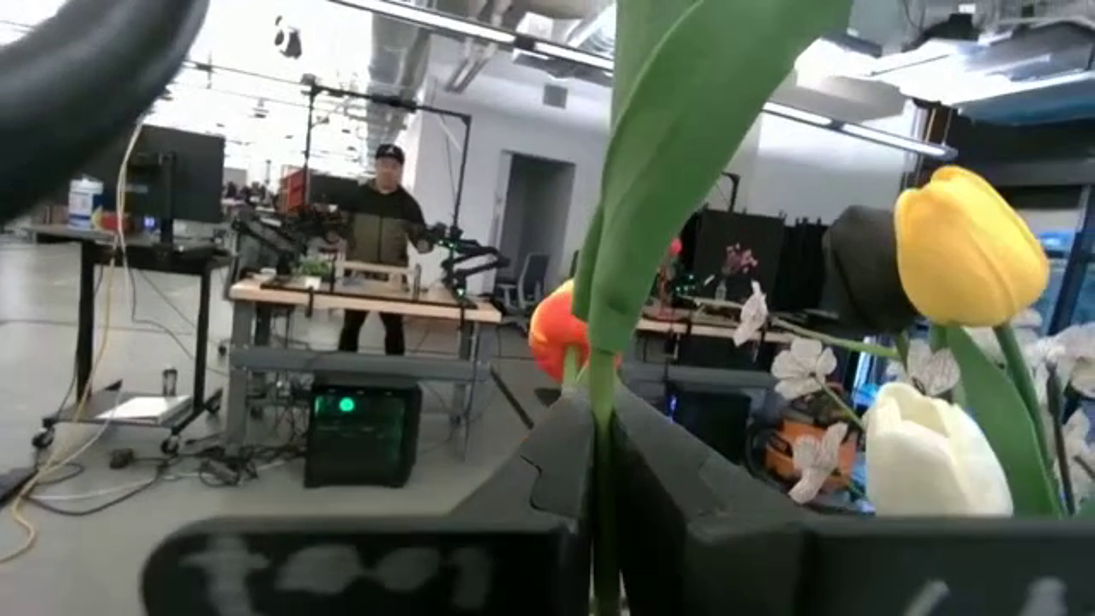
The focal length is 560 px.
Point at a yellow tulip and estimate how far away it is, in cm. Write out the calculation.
Position in the image: (970, 255)
Opposite edges: (917, 189), (1009, 321)
Apparent size = √((1009 - 917)² + (321 - 189)²) = 161 px
Real size ≈ 4.5 cm
Depth = focal length · real size / apparent size = 560 · 4.5 / 161 = 15.7 cm
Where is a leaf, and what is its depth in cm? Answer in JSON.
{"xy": [994, 401], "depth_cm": 16.3}
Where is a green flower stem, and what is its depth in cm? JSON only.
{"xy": [1005, 334], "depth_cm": 16.2}
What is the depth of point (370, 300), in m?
2.572
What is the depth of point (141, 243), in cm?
239.2
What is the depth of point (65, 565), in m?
1.744
